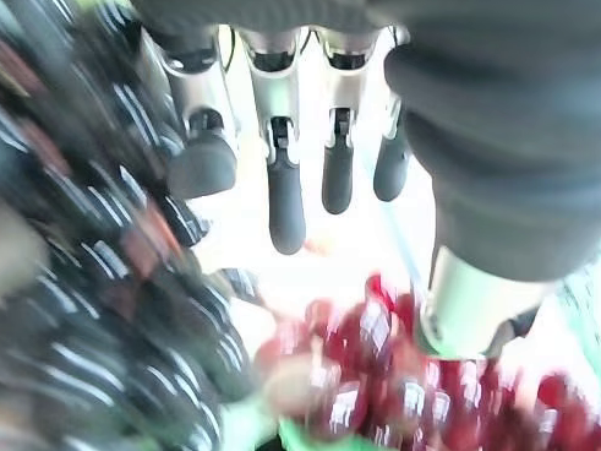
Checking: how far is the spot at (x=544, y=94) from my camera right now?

0.049m

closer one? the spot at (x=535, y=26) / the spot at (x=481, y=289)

the spot at (x=535, y=26)

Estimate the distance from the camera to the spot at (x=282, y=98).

0.141m

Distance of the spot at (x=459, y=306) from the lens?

0.076m

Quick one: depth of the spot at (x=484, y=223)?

0.062m

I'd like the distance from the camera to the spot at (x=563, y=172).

0.053m

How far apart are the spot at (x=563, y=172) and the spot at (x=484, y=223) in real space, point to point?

0.014m

